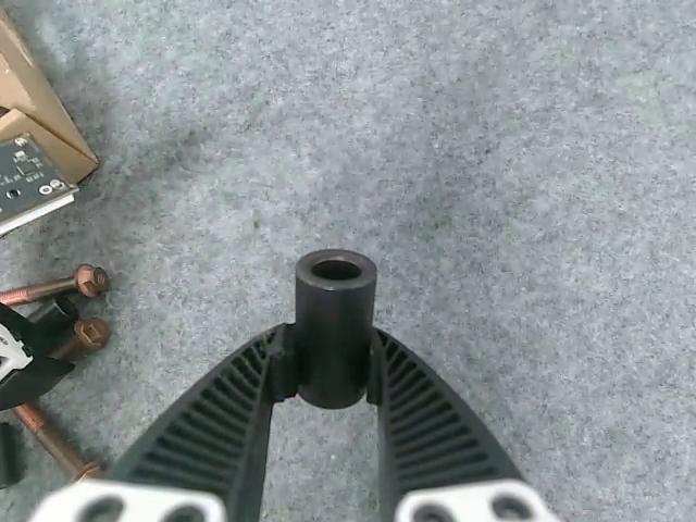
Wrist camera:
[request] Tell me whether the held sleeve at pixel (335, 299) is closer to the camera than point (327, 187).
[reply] Yes
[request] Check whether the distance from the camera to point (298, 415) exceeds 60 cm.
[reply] No
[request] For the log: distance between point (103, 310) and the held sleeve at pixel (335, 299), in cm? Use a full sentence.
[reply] The held sleeve at pixel (335, 299) lies at a distance from point (103, 310) of about 23.4 cm.
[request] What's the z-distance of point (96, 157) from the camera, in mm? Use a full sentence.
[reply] The camera sees point (96, 157) at a depth of 316 mm.
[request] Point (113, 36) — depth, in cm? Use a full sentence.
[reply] The distance from the camera to point (113, 36) is 34.6 cm.
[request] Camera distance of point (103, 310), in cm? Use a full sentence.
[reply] The depth of point (103, 310) is 29.5 cm.
